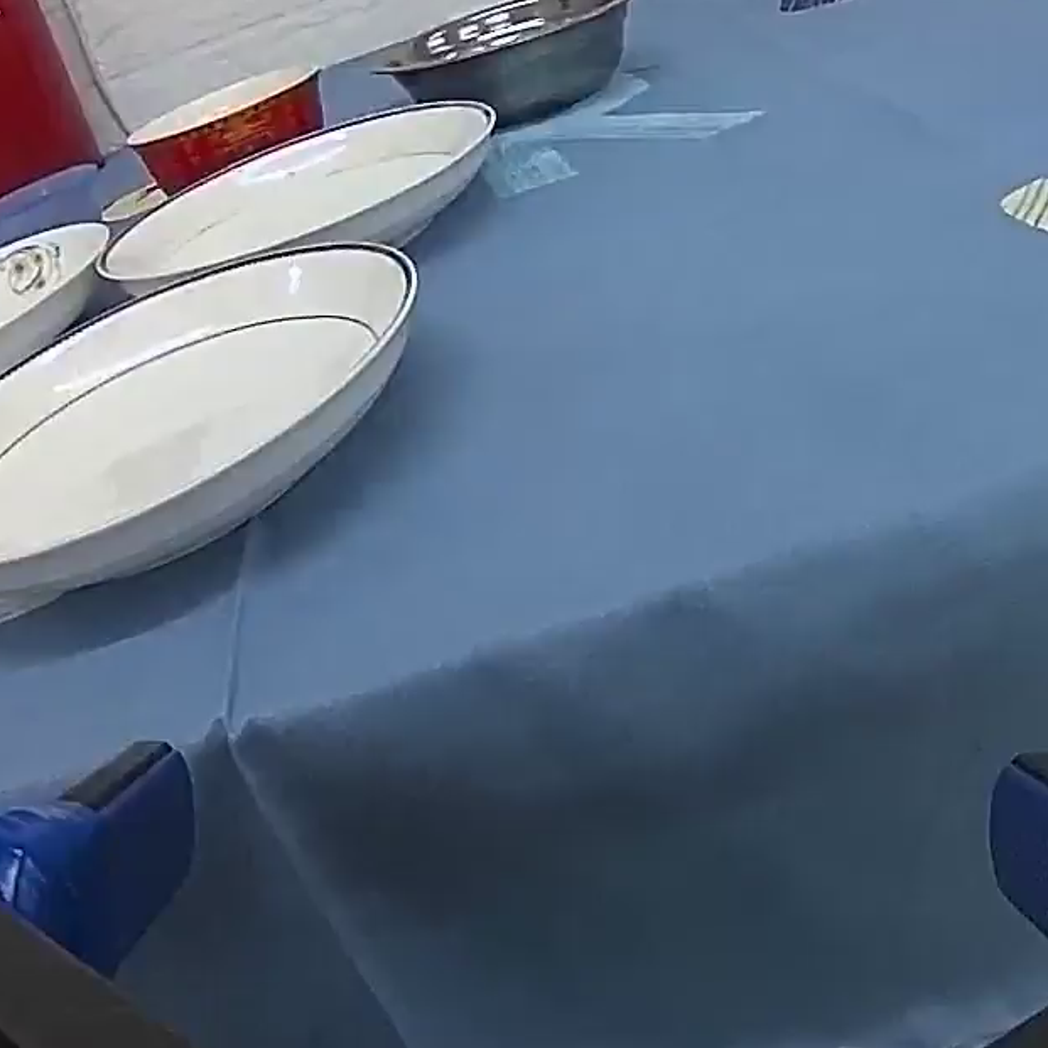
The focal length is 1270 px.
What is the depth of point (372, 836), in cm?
24.9
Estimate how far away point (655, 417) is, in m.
0.308
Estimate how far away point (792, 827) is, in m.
0.261
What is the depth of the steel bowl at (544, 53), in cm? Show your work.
True size ≈ 11.0 cm
Edges: (411, 94), (624, 28)
Size in the image = √((624 − 411)² + (94 − 28)²) = 223 px
Distance from the camera = focal length × true size / size in the image = 1270 × 11.0 / 223 = 62.6 cm
